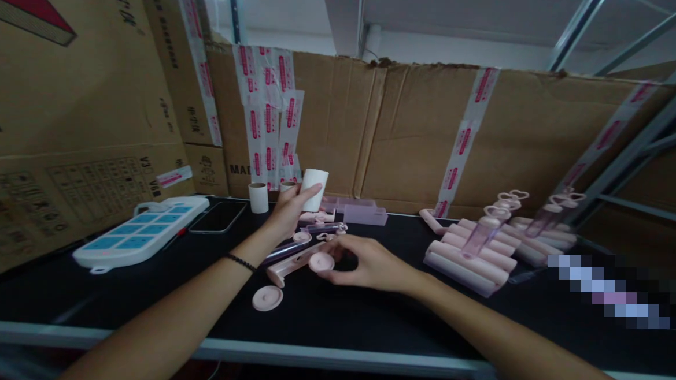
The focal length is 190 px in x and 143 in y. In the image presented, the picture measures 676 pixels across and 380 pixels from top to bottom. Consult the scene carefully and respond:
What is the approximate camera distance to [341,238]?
0.29 m

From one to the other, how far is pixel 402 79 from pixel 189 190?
0.70m

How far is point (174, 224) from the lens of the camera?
1.295ft

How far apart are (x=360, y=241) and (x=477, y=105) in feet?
1.60

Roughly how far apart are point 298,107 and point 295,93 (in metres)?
0.04

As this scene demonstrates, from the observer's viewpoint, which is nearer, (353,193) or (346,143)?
(346,143)

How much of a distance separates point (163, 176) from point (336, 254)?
0.50 meters

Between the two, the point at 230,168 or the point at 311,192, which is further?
the point at 230,168

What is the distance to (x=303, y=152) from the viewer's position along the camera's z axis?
50.4 cm

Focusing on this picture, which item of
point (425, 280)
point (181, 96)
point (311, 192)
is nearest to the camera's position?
point (425, 280)

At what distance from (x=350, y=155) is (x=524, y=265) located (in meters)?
0.51

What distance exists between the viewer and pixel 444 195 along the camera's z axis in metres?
0.56

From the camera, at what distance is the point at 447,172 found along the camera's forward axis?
52.1 centimetres

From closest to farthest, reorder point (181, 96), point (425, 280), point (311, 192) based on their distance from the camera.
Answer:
point (425, 280) < point (311, 192) < point (181, 96)

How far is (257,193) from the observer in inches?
19.42

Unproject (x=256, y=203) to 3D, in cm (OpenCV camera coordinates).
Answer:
(-21.6, 4.7, 50.6)

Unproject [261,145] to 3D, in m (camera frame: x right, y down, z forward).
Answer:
(-0.202, -0.157, 0.497)

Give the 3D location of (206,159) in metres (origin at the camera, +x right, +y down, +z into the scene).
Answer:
(-0.362, -0.110, 0.520)

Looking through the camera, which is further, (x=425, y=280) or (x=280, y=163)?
(x=280, y=163)

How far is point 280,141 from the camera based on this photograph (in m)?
0.49

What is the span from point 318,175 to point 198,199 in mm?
377

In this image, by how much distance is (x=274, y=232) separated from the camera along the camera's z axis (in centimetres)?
28.1

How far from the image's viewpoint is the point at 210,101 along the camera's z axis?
0.43m
